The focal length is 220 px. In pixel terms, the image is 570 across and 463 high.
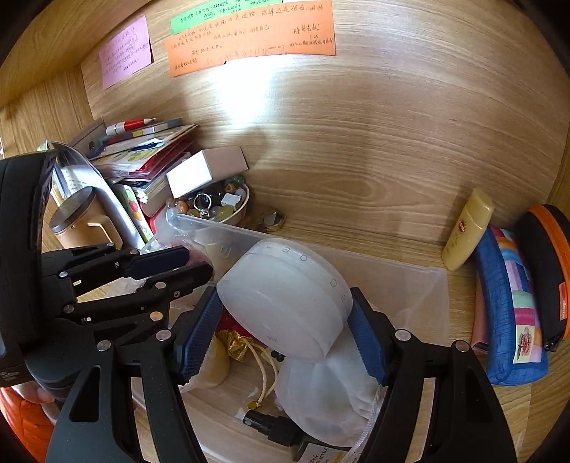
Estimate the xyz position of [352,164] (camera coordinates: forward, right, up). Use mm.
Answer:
(228, 79, 82)

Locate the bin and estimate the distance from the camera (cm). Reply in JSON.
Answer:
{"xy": [410, 281], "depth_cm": 14.8}

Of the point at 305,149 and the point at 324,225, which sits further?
the point at 324,225

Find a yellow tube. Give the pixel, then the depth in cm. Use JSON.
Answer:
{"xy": [467, 232], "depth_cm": 17.4}

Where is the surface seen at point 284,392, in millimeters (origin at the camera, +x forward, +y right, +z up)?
(103, 2, -89)

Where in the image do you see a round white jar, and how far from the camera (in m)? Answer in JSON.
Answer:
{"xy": [285, 296], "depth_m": 0.086}

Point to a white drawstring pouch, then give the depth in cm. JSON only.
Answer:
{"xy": [321, 395], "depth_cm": 8.4}

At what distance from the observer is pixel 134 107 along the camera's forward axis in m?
0.25

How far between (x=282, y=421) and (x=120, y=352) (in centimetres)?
11.4

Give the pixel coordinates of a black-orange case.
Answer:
[549,271]

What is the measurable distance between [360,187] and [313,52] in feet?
0.53

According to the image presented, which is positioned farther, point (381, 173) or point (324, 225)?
point (324, 225)

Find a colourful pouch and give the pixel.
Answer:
(513, 306)

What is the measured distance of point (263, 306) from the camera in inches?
3.50

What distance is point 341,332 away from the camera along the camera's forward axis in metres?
0.10

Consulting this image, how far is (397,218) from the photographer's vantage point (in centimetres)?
25.0

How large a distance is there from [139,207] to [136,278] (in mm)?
131

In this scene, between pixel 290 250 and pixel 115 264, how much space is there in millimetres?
130

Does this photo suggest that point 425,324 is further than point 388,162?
No

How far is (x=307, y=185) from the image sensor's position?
26.6 cm

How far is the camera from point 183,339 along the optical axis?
7.0 cm

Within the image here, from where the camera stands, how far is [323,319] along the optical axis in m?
0.09

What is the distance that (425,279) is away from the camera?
0.457 ft
